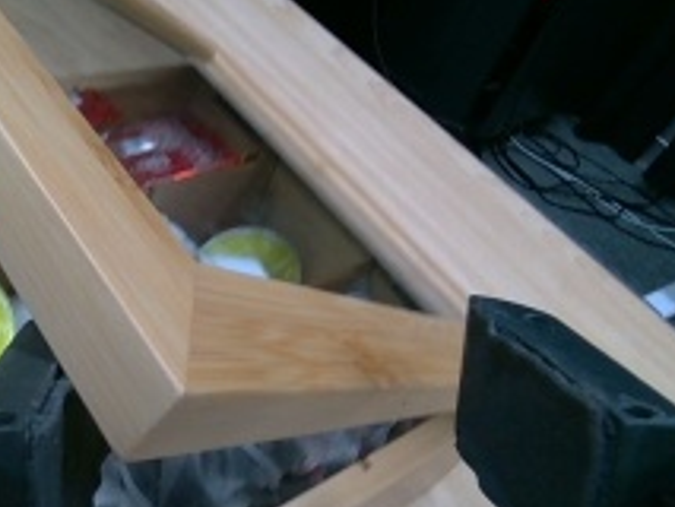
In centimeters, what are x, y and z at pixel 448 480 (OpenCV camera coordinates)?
(5.1, 10.6, 32.7)

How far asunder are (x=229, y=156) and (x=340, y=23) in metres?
1.47

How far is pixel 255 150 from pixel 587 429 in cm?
26.8

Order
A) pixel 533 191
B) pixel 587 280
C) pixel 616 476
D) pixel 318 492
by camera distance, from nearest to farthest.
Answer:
pixel 616 476 < pixel 318 492 < pixel 587 280 < pixel 533 191

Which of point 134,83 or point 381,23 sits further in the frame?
point 381,23

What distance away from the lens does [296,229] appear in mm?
319

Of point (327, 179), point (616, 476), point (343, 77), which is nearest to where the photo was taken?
point (616, 476)

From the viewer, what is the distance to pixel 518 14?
157.9 centimetres

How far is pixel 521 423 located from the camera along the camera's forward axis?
0.285 ft

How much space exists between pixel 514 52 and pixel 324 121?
1313 millimetres

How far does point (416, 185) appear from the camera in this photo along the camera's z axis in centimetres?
49.3

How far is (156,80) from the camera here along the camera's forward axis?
0.33 metres

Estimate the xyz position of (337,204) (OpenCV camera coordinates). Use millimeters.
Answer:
(-1, -21, 306)

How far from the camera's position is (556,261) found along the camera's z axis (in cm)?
49.2

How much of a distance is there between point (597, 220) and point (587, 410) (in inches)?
77.50

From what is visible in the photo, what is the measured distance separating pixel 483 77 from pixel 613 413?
1.68 metres

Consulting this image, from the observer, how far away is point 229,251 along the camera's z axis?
0.29 m

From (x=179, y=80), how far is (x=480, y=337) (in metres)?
0.28

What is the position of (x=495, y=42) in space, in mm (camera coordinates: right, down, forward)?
(338, -462, 1625)

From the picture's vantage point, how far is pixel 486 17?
1606mm

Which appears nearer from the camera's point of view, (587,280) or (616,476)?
(616,476)

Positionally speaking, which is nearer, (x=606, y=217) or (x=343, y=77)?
(x=343, y=77)

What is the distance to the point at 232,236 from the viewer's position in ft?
0.98
